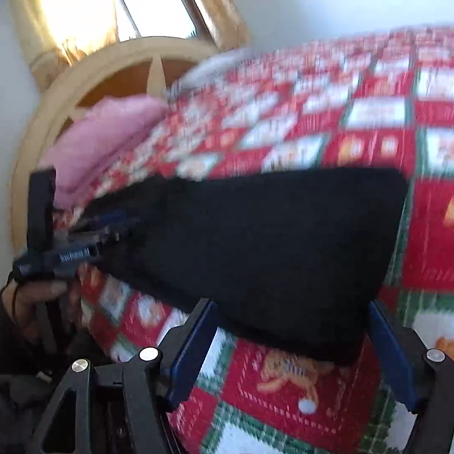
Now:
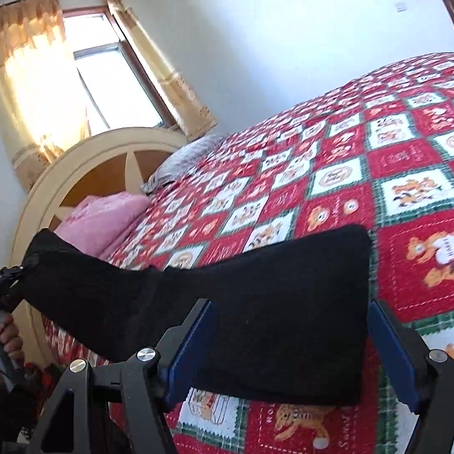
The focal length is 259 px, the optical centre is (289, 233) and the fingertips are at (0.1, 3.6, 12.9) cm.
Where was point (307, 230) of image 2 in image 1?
[337, 161]
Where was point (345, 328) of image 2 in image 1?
[364, 279]
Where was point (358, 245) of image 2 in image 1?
[395, 190]
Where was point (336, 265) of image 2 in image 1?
[366, 204]
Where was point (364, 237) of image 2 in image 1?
[401, 181]
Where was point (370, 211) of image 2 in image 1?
[410, 159]
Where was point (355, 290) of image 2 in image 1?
[382, 237]
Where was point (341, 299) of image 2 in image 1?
[366, 244]
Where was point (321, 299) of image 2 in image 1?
[343, 239]
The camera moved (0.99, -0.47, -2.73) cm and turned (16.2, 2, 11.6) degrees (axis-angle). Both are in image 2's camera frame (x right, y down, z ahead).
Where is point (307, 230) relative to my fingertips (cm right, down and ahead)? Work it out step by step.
In image 1: (337, 161)
Lens distortion: too large to triangulate
Depth by eye ≈ 28.9 cm
Right of the camera = (x − centre x) × depth / focal length = (307 − 289) × 28.9 / 259 = 2.0 cm
Down from the camera = (y − centre y) × depth / focal length = (230 − 233) × 28.9 / 259 = -0.3 cm
Offset = (right, down, depth) − fingertips = (2.0, -0.3, 28.9) − (0.1, 3.6, 12.9) = (1.9, -3.9, 16.0) cm
Between the fingers? no
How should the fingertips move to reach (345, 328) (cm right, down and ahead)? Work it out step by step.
In image 1: (364, 279)
Lens distortion: small
Without the rotation = (364, 279) rotated by (-16.2, -2, -11.6) degrees = (376, 342)
Parallax in x = 376 − 345 = 31 px
Pixels from centre = 376 − 289 = 87 px
Depth = (focal length × move right − pixels from centre × move ahead) / parallax = (259 × 0.99 − 87 × (-2.73)) / 31 = (256.41 − (-237.51)) / 31 = 493.92 / 31 = 15.9 cm
Right of the camera ≈ 3.7 cm
Down from the camera ≈ 6.2 cm
Offset = (right, down, depth) − fingertips = (3.7, 6.2, 15.9) − (0.1, 3.6, 12.9) = (3.6, 2.6, 3.0) cm
Between the fingers? no
